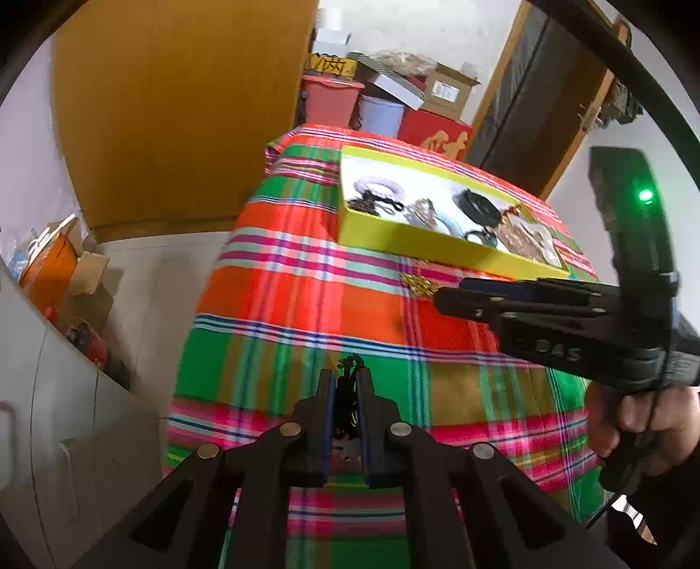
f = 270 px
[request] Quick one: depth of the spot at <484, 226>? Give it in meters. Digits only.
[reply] 0.292
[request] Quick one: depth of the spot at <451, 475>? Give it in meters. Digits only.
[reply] 0.063
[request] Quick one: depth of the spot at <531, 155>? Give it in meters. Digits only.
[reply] 1.477
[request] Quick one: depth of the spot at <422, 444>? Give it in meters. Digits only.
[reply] 0.071
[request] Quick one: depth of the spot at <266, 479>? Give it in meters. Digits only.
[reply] 0.056
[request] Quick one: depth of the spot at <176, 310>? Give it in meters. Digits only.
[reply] 0.675
